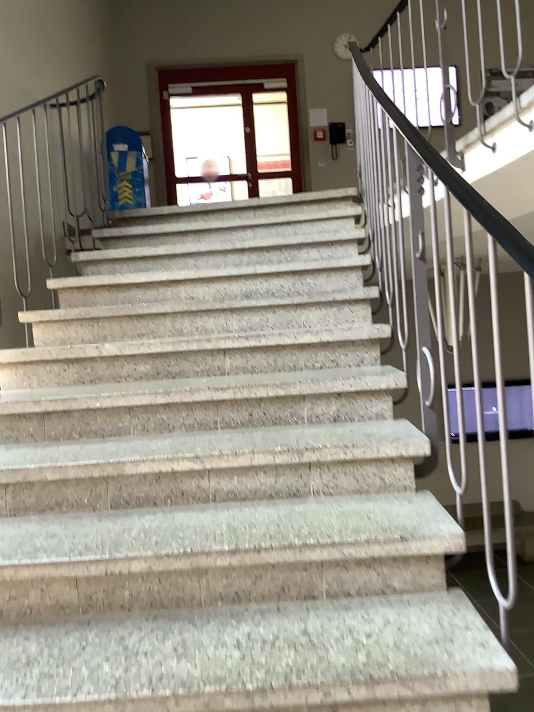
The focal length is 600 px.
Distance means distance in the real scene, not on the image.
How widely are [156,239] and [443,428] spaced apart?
2.36m

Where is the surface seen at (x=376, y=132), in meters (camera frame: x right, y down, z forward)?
(0.49, -1.01, 2.69)

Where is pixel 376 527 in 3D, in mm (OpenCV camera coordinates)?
(277, 433, 1524)

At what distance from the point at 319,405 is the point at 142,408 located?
0.63m

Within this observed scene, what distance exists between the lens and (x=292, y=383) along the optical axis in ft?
7.25

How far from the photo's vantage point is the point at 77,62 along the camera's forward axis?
4871mm

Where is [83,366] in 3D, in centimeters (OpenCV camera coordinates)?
(-72, 4, 237)

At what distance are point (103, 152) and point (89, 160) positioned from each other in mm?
110

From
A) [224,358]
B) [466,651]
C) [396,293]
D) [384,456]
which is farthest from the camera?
[224,358]

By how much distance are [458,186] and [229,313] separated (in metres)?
1.68

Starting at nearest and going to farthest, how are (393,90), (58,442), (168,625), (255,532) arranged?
1. (168,625)
2. (255,532)
3. (58,442)
4. (393,90)

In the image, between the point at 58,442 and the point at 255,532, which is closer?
the point at 255,532

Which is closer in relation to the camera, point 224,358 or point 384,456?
point 384,456

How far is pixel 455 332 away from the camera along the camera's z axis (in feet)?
4.98

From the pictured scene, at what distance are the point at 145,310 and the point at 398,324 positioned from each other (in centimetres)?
120

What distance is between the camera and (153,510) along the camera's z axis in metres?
1.77

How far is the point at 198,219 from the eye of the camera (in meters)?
3.64

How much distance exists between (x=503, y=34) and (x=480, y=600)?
7.07 feet

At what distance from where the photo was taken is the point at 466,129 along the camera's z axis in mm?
2705

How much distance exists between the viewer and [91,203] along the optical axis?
401 cm

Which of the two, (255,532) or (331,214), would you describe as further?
(331,214)

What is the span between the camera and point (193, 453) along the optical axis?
182 centimetres

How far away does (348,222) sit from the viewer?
3384mm
